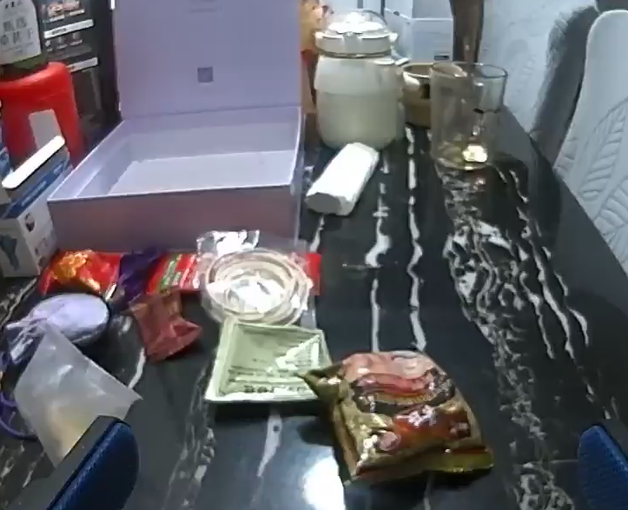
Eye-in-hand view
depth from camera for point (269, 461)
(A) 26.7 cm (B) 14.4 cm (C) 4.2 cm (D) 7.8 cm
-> (A) 26.7 cm
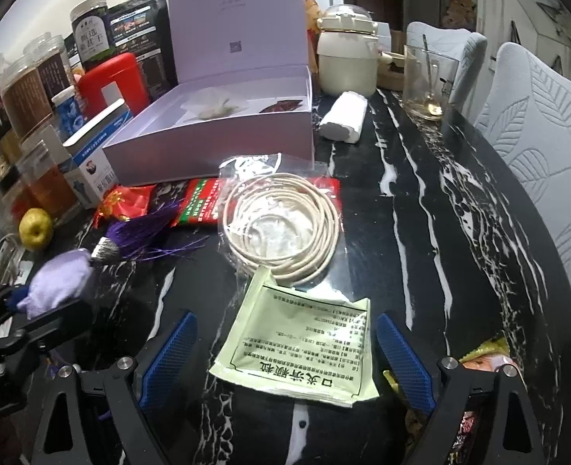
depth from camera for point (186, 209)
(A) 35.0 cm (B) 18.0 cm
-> (B) 18.0 cm
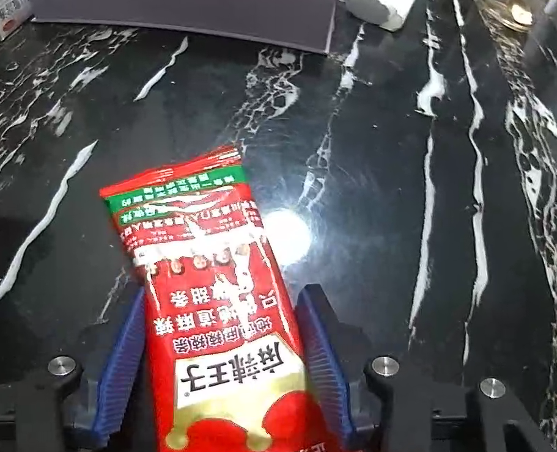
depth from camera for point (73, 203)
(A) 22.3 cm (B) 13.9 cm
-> (B) 13.9 cm
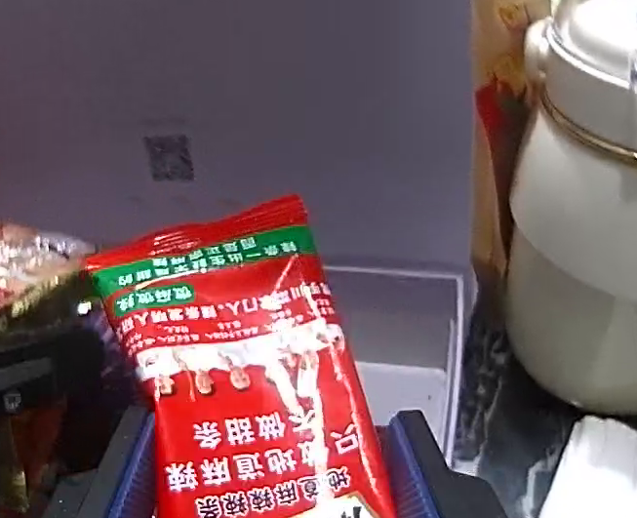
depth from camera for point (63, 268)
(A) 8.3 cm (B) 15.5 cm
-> (B) 15.5 cm
